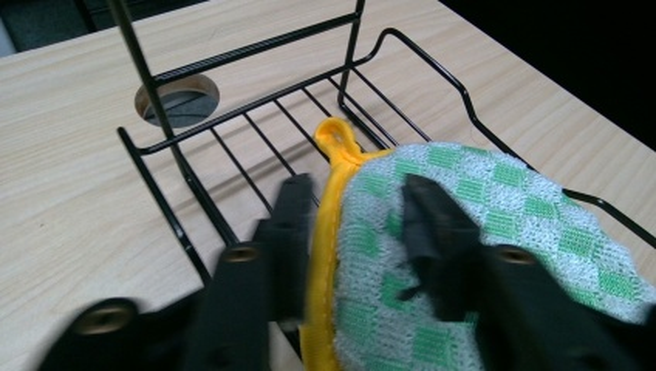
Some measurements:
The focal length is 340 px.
### Which lies at the greater depth: the pot holder at [478, 201] or the rack at [256, 48]?
the rack

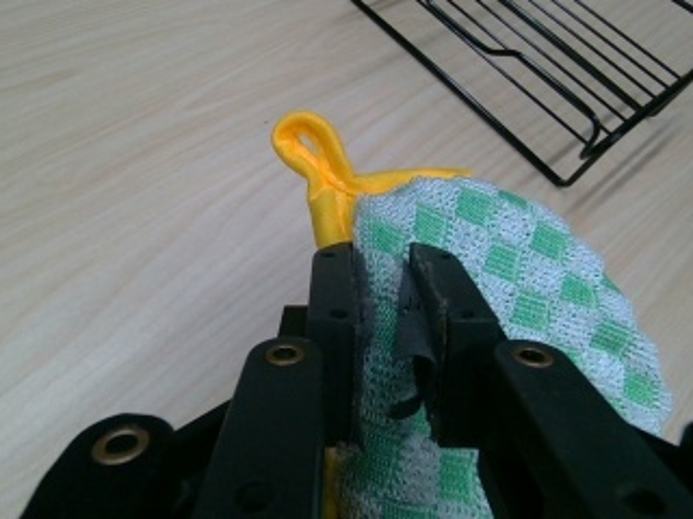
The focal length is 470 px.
### Which lies at the greater depth: the point at [527, 163] or the point at [629, 89]?
the point at [629, 89]

